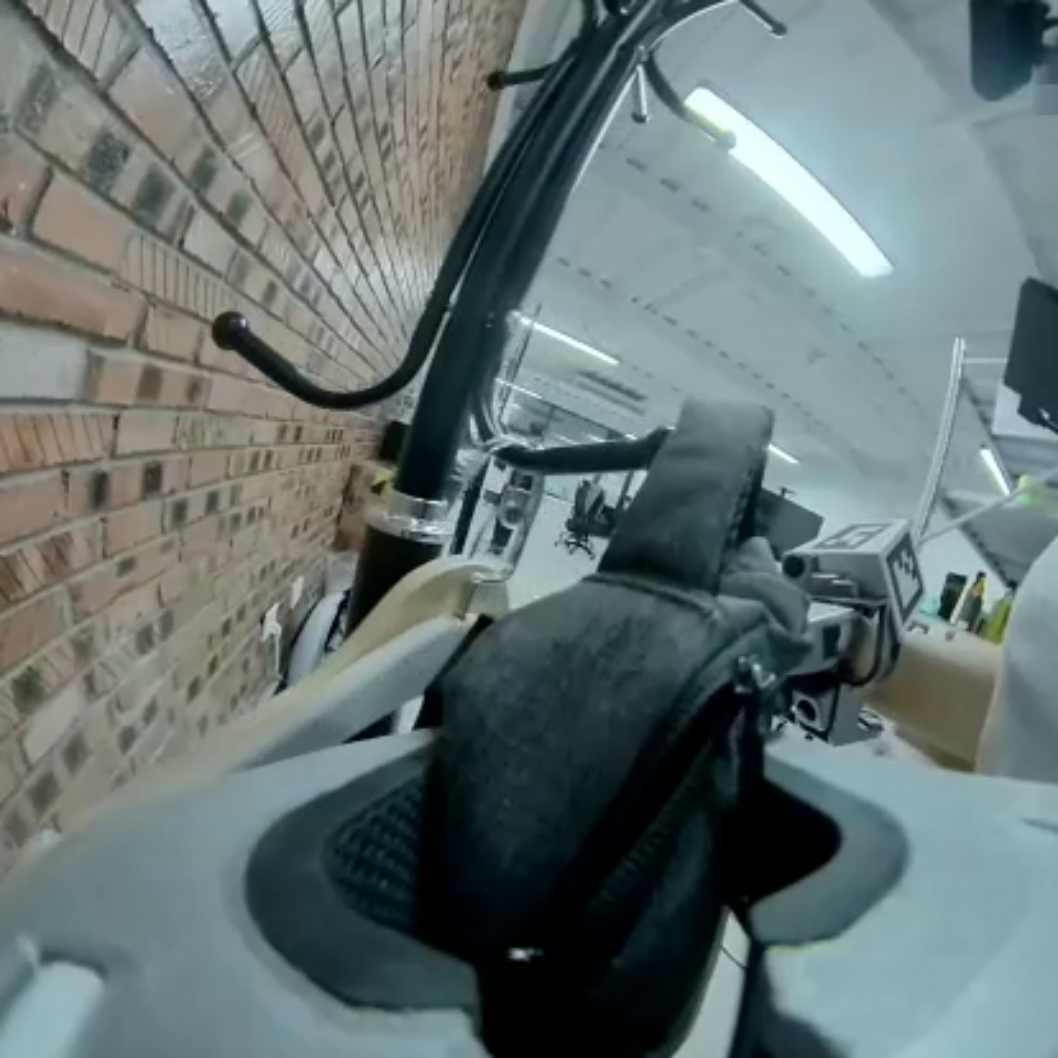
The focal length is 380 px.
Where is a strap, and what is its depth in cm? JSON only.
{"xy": [683, 522], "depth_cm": 10.6}
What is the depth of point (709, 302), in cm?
288.9
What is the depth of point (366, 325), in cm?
99.9
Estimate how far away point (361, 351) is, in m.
1.053
